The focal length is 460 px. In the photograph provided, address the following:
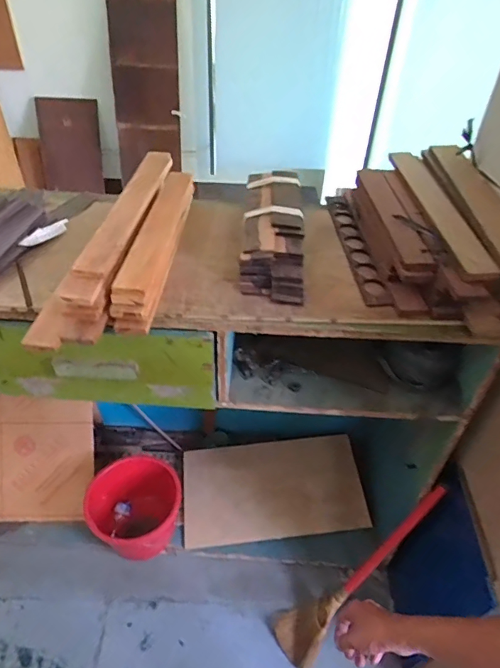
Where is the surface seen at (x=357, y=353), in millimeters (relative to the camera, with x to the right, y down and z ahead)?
(231, 42, 989)

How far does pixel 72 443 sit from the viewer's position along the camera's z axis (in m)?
1.51

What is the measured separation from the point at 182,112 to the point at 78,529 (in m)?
2.22

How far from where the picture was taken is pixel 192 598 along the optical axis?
1.41 m

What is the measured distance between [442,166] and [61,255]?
835 mm

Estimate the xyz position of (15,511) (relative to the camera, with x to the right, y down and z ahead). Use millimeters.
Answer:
(-766, 578, 1498)

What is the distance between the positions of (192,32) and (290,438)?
204.4 centimetres

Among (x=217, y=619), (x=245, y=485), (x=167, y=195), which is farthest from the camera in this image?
(x=245, y=485)

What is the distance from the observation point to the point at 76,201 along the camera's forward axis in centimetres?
104.5

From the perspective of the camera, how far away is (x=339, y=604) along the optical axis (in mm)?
1306

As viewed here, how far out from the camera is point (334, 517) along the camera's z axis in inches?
59.48

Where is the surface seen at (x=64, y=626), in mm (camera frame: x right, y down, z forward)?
(-543, 854, 1345)

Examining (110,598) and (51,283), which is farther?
(110,598)

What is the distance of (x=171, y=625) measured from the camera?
53.43 inches

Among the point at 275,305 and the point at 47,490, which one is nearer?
the point at 275,305

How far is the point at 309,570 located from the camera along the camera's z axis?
142.7cm

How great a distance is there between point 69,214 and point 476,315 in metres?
0.87

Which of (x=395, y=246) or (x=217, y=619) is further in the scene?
(x=217, y=619)

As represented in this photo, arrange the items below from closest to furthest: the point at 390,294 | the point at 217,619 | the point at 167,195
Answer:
the point at 390,294 < the point at 167,195 < the point at 217,619

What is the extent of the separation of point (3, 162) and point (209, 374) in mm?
1728

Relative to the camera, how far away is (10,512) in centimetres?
149.5

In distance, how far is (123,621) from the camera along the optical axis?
1.36 m

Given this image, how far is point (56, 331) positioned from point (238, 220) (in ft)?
1.53
